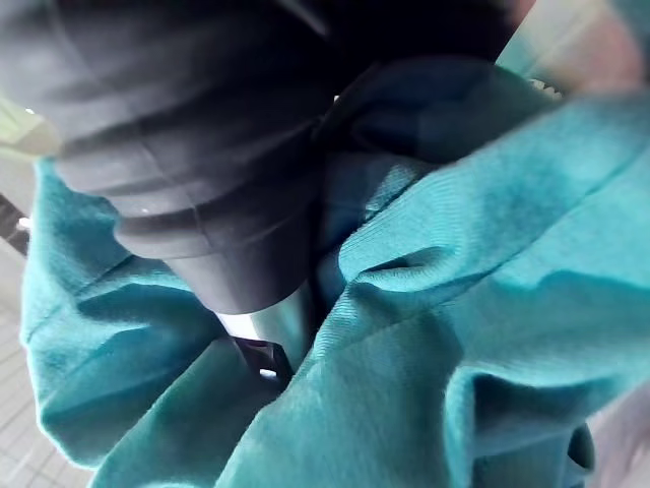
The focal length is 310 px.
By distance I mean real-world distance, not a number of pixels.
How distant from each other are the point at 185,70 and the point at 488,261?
61mm

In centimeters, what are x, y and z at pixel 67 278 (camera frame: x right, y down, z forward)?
(-5.8, 0.5, 7.1)

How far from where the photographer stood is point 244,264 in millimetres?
61

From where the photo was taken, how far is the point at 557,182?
0.054 m

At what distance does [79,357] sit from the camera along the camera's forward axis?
0.280 feet

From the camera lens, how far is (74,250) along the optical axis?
0.226ft

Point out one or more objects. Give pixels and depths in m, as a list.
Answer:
- teal garment [427,337]: 0.062 m

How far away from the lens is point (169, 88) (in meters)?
0.044

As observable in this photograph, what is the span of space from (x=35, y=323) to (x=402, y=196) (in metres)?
0.096

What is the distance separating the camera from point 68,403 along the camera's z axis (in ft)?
0.295

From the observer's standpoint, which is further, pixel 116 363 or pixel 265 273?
pixel 116 363

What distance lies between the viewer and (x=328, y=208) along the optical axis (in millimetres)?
70

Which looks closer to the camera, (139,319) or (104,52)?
(104,52)

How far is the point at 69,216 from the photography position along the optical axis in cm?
6.6

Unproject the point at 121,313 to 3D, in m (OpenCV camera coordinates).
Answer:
(-0.050, 0.015, 0.079)

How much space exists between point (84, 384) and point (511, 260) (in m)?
0.116

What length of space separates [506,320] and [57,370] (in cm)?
11.6

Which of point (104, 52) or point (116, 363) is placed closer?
point (104, 52)
